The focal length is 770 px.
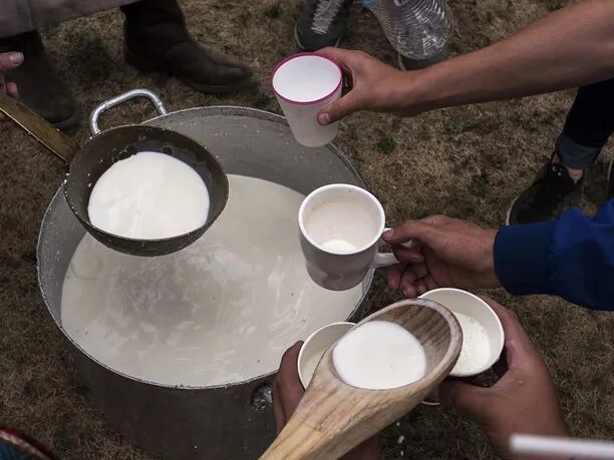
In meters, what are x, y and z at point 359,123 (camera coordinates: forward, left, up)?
(2.77, -0.19, 0.38)

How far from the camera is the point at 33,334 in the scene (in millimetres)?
2293

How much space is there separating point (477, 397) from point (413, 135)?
1.50 m

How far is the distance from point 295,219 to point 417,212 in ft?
1.69

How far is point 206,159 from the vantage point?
1.91m

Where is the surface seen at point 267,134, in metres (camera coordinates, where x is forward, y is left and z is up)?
(2.12, 0.11, 0.26)

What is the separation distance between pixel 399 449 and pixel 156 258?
0.86 meters

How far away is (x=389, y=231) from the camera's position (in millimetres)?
1772

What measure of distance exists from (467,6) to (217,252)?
5.27 feet

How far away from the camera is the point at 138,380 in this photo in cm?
155

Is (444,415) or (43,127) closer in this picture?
(43,127)

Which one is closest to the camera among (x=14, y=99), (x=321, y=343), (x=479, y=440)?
(x=321, y=343)

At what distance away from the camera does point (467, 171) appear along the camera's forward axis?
2696 millimetres

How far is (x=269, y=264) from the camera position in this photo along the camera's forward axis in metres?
2.16

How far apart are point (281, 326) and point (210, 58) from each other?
1.19 m

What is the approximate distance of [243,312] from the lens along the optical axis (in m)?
2.07

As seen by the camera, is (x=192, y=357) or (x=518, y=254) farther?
(x=192, y=357)

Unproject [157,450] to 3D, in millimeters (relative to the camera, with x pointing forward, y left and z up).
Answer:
(1963, 389, -572)

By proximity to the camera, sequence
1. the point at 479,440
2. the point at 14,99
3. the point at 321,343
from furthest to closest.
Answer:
1. the point at 479,440
2. the point at 14,99
3. the point at 321,343

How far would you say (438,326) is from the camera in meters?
1.38

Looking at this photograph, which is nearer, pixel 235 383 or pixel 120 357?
pixel 235 383

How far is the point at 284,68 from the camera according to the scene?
1.81m

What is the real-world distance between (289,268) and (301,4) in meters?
1.40
